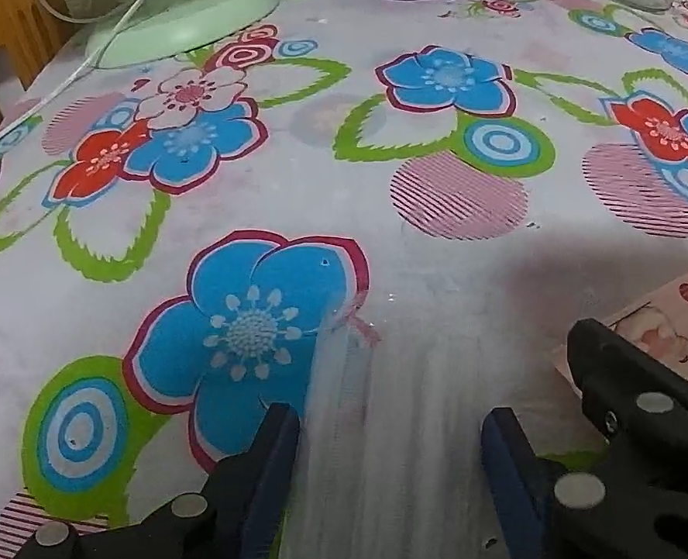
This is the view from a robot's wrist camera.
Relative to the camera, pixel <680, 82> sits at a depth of 24.4 centimeters.
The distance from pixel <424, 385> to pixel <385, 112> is 14.4 centimeters.
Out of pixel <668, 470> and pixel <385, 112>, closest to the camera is pixel <668, 470>.
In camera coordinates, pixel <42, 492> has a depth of 11.7 centimeters.
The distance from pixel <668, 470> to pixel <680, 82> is 30.4 centimeters.
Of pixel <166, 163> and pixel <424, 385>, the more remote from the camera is pixel <166, 163>.
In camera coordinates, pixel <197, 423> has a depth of 13.0 centimeters.
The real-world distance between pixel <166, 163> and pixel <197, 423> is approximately 13.3 centimeters.
